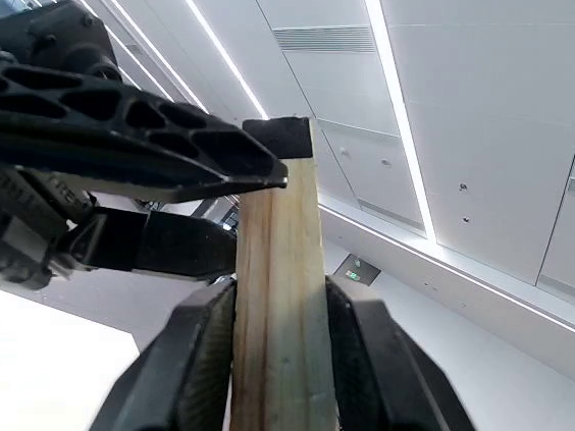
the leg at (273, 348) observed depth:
82mm
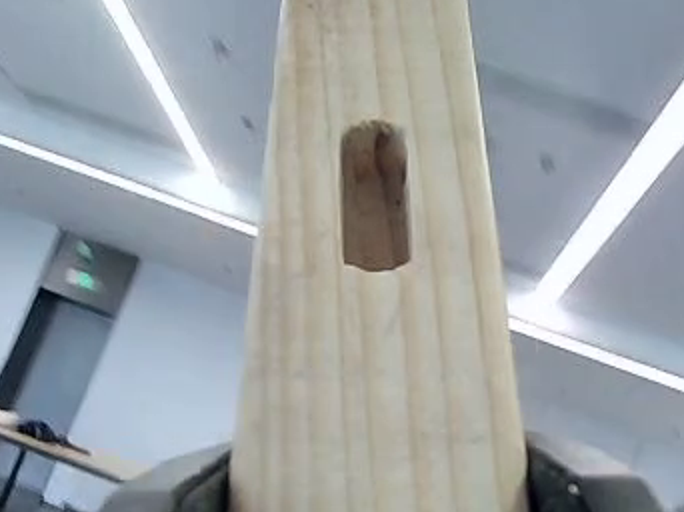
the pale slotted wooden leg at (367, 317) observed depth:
95mm
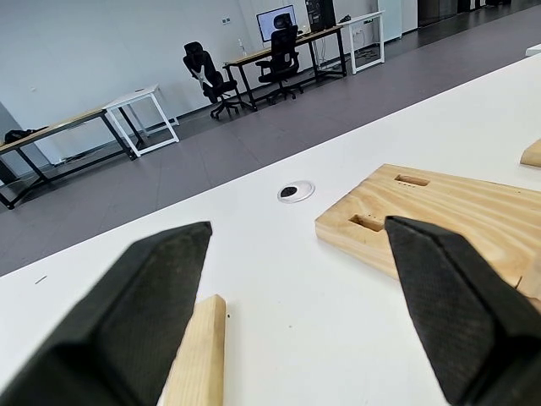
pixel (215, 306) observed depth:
229mm
